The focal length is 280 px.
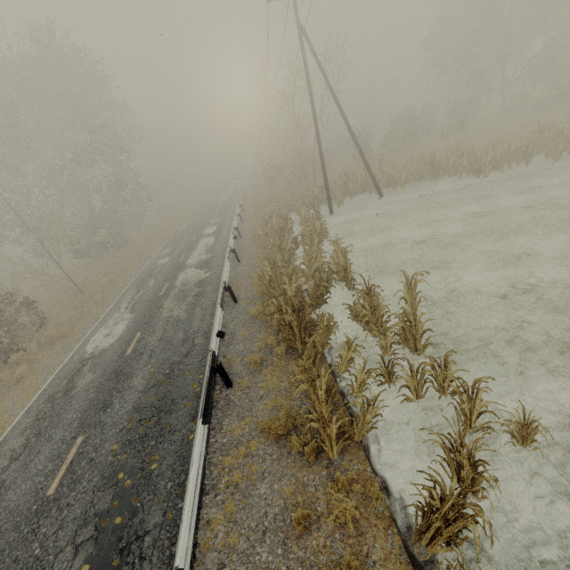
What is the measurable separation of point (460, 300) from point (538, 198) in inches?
344

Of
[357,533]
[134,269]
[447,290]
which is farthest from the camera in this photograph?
[134,269]

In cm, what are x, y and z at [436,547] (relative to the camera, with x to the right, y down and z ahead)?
(224, 388, 421)

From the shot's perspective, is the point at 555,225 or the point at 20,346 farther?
the point at 20,346

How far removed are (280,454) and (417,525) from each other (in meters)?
2.76

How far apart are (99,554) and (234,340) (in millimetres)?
6083

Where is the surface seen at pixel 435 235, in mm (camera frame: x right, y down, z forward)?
(7221, -2364, 13633)

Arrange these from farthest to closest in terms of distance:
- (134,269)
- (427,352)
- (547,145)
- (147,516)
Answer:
(134,269)
(547,145)
(427,352)
(147,516)

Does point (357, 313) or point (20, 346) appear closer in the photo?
point (357, 313)

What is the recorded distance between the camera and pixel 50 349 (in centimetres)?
1475

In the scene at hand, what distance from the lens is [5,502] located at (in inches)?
274

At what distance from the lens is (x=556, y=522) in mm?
4457

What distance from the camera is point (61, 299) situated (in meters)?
21.8

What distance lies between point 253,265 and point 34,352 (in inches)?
487

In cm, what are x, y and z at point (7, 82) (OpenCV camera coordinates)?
(-1989, -1453, 2044)

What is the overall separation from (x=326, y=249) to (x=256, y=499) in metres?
12.6

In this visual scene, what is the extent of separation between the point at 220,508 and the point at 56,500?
416cm

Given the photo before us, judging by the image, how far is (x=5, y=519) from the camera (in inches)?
257

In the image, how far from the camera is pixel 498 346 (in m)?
7.50

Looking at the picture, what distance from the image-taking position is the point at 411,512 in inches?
197

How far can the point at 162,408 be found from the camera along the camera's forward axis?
8.16 metres

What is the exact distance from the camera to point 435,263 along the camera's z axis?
1170 cm

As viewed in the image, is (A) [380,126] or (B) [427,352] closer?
(B) [427,352]
